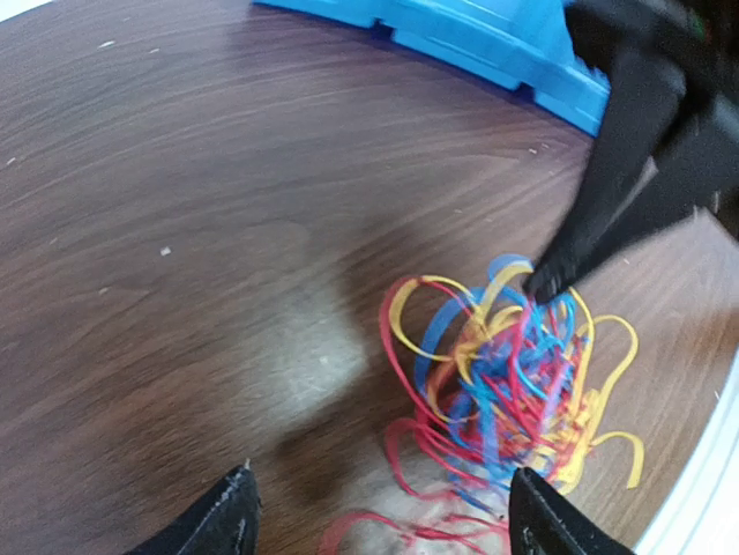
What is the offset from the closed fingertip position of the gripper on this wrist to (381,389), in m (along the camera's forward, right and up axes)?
(0.085, 0.000, 0.006)

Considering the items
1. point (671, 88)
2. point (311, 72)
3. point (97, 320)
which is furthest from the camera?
point (311, 72)

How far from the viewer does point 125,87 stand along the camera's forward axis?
21.8 centimetres

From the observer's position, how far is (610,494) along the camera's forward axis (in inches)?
7.14

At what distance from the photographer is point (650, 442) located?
204 mm

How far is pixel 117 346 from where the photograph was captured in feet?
0.499

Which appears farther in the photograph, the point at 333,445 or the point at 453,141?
the point at 453,141

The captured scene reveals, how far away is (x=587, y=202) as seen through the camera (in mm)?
91

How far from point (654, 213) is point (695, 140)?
2.3 centimetres

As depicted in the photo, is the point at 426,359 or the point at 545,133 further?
the point at 545,133

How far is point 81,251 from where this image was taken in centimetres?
16.4

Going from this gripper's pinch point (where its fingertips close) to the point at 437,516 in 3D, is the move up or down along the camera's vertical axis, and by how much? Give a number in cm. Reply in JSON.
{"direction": "down", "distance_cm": 5.2}

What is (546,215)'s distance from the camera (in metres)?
0.262

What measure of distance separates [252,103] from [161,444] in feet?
0.713

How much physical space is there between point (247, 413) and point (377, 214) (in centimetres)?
12.9

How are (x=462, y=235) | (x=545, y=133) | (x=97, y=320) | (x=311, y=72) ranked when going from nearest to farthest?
(x=97, y=320), (x=462, y=235), (x=311, y=72), (x=545, y=133)

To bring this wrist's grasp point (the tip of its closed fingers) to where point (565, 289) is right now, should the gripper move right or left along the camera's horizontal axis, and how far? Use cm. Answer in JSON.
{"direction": "right", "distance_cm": 5.3}

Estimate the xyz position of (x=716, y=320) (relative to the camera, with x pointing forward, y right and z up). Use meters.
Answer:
(0.281, 0.331, -0.031)

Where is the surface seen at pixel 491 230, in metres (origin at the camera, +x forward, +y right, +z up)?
(0.240, 0.072, 0.037)

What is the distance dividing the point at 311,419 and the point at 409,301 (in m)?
0.079

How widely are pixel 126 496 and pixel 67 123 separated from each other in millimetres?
240

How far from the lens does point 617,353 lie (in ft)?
0.743

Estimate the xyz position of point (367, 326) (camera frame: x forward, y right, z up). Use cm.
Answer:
(19.0, -0.6, -1.8)

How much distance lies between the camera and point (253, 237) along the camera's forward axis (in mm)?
195

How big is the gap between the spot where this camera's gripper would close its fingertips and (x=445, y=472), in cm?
8.7

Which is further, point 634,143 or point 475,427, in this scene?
point 475,427

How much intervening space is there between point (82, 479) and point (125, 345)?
66 mm
